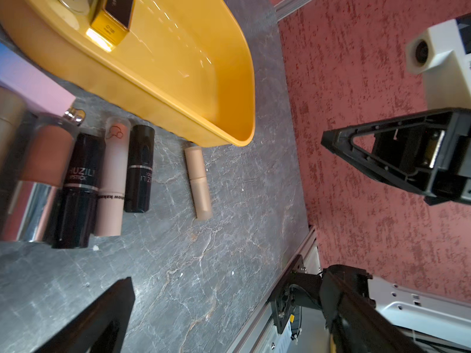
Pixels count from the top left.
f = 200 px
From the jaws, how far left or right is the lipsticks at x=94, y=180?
98 millimetres to the left, more or less.

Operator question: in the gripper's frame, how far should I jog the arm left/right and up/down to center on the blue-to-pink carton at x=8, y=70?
Shift 127 millimetres to the left and 87 millimetres up.

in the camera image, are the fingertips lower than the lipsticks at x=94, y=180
Yes.

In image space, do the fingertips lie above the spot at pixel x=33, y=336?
Yes.

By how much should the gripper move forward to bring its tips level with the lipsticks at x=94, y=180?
About 66 millimetres, forward only.

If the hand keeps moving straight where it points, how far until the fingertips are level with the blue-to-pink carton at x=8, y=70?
Looks like 66 millimetres.

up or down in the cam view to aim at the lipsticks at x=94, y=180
I'd say up.

